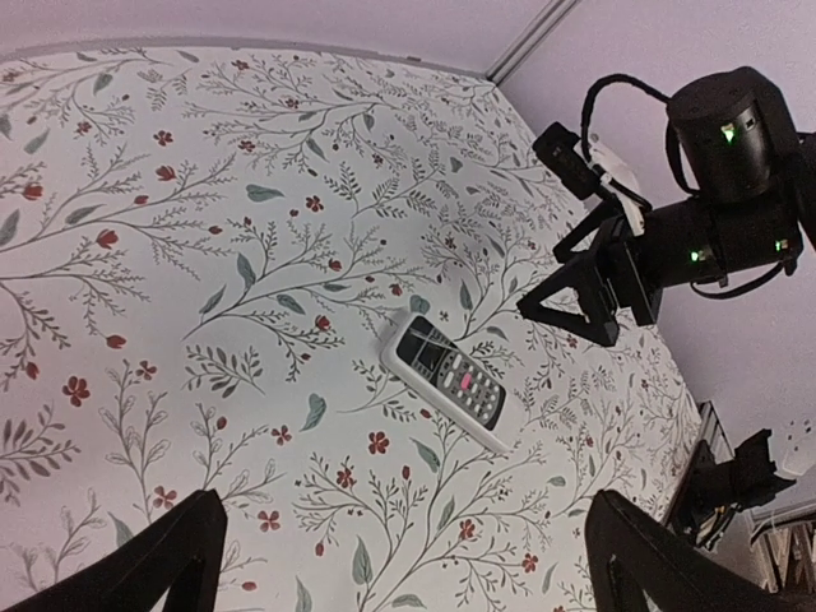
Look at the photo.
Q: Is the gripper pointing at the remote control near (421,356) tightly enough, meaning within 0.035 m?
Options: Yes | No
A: No
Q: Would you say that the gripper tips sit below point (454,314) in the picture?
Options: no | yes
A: yes
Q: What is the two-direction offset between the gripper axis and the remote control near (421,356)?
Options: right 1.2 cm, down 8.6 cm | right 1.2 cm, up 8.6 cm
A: right 1.2 cm, down 8.6 cm
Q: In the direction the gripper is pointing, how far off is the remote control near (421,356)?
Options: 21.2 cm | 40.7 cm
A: 21.2 cm
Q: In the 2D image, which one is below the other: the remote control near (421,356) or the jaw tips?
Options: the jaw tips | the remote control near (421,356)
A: the jaw tips
